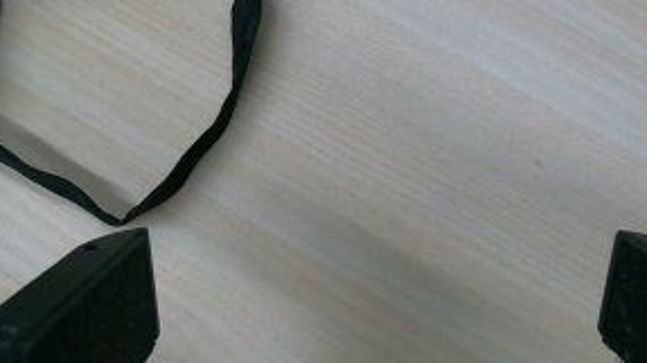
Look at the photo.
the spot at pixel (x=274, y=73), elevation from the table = 0.00m
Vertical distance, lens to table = 0.16m
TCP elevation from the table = 0.04m
